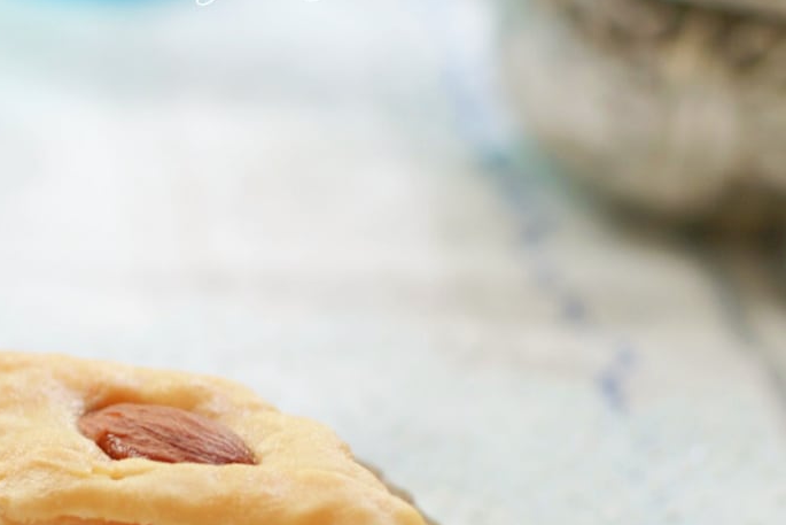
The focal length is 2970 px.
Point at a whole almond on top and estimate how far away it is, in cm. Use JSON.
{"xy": [163, 434], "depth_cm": 31.0}
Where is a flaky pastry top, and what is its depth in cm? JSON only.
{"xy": [154, 508], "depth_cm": 29.5}
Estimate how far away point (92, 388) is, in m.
0.322
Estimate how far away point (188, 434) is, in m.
0.311
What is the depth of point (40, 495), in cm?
29.7
